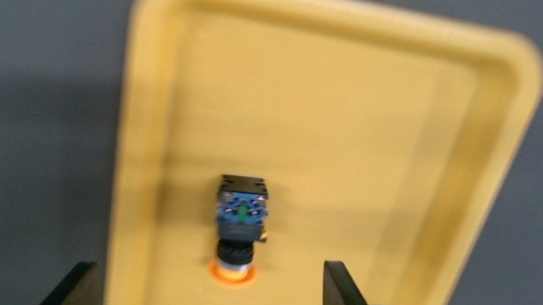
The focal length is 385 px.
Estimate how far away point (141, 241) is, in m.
0.29
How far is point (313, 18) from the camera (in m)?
0.24
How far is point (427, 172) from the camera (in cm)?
29.0
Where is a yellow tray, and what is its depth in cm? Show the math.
Pixel: (354, 109)
Edge pixels: (116, 168), (491, 202)
Span in the image = sqrt((491 - 116)^2 + (202 - 168)^2) = 377 px
Actual span: about 26.6 cm
Distance from the camera = focal length * actual span / span in the image = 385 * 26.6 / 377 = 27.2 cm
